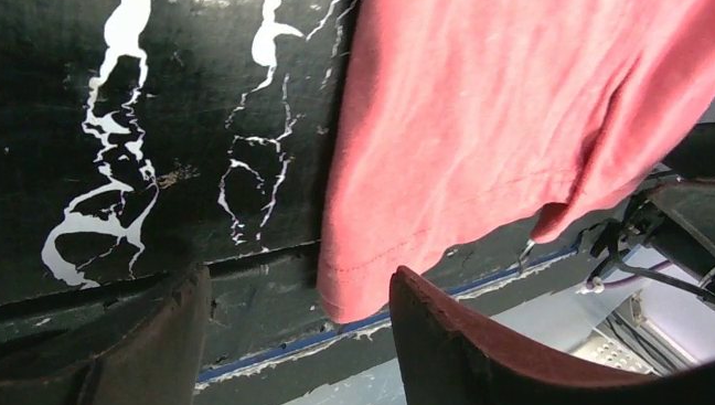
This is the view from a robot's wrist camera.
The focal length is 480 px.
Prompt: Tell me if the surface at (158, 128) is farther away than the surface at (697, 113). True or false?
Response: false

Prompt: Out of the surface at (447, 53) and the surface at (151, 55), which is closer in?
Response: the surface at (151, 55)

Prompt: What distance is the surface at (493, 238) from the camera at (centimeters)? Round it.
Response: 29cm

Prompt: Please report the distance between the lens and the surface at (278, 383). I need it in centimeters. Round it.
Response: 24cm

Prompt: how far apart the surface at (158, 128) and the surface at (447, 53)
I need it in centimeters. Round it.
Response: 9cm

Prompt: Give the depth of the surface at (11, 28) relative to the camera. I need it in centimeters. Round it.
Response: 8cm

